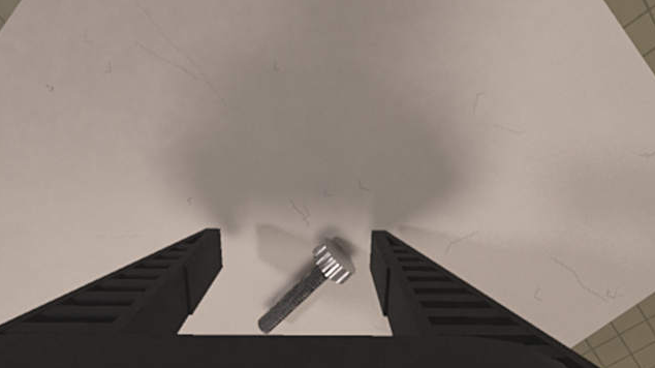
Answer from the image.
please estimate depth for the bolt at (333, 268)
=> 12.4 cm
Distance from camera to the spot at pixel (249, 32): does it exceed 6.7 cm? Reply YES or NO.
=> YES
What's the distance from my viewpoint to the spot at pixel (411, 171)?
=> 13.3 cm
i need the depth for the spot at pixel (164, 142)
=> 13.2 cm
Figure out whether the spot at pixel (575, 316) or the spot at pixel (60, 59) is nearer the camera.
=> the spot at pixel (60, 59)
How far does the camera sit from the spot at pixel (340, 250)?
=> 13.7 cm
